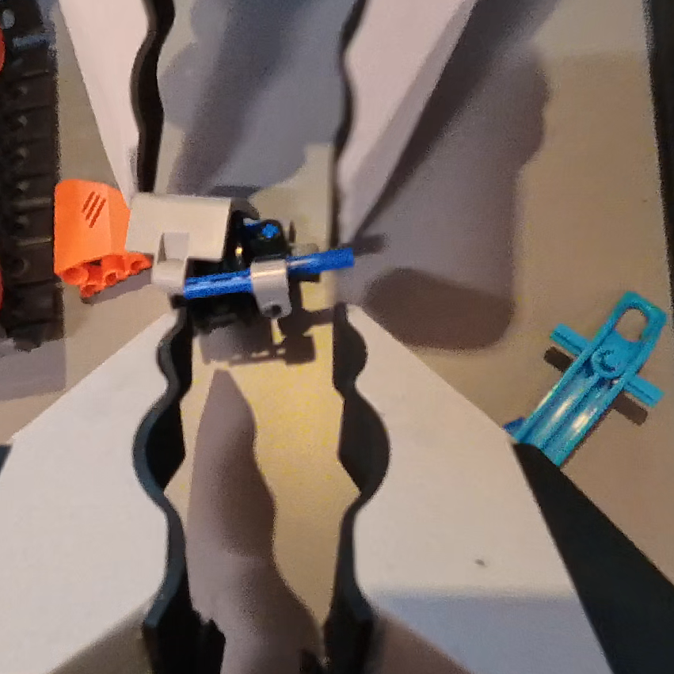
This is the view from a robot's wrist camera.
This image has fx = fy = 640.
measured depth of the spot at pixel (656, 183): 7 in
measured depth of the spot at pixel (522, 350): 7 in
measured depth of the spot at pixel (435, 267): 7 in
